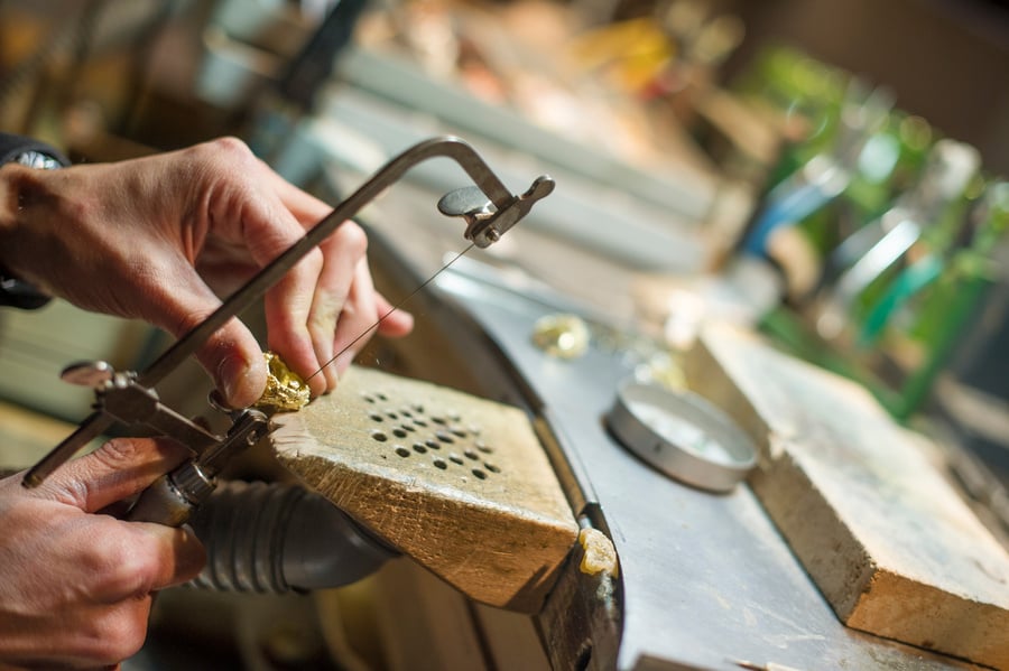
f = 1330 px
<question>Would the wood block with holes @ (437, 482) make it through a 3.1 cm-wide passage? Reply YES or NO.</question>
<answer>NO</answer>
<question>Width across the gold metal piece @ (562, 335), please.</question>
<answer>approx. 2.7 cm</answer>
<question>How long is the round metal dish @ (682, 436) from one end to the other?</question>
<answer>approx. 6.4 cm</answer>
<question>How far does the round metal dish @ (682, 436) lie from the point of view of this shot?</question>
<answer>approx. 57.0 cm</answer>
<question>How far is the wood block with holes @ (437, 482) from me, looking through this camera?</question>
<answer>approx. 46.0 cm</answer>
